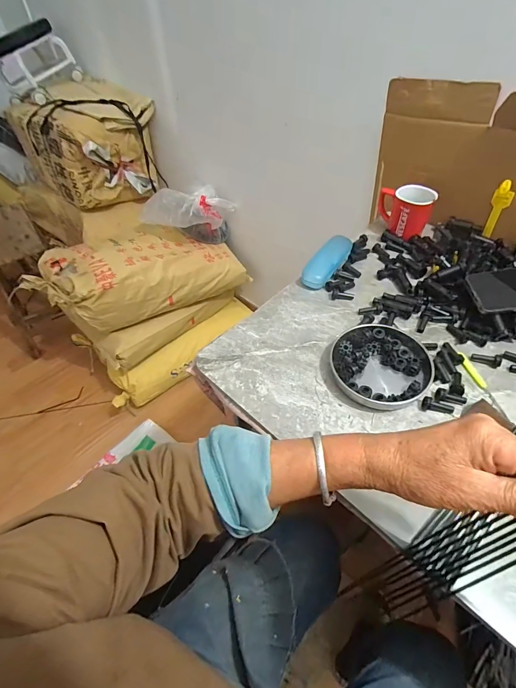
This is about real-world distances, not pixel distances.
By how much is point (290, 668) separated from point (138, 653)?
37.52 inches

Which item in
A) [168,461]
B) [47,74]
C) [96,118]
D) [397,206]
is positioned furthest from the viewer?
[47,74]

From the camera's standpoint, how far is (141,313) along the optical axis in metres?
1.167

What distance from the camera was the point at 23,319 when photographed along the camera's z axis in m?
1.594

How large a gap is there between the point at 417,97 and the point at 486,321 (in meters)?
0.447

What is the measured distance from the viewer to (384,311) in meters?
0.574

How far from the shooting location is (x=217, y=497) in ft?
0.896

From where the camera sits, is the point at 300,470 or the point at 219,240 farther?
the point at 219,240

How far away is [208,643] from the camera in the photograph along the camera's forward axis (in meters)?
0.449

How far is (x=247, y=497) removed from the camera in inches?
10.55

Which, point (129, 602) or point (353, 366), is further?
point (353, 366)

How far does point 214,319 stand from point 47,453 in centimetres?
87.2

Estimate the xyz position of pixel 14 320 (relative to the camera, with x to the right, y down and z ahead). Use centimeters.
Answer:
(-110.4, -10.6, 153.4)

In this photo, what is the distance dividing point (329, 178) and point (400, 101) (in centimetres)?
81.1

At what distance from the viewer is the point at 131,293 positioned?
3.578 ft

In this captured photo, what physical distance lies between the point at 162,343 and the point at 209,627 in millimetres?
974

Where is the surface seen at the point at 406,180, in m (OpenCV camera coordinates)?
(0.328, -0.362, 0.749)

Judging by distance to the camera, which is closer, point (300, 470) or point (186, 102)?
point (300, 470)

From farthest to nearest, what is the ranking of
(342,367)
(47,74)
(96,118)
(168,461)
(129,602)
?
(47,74), (96,118), (342,367), (168,461), (129,602)

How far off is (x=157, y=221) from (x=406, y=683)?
122.8 centimetres

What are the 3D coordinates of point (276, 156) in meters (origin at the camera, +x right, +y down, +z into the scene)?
(0.075, -0.770, 1.392)

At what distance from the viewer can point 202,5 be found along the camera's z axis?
3.444ft

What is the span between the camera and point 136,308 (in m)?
1.140
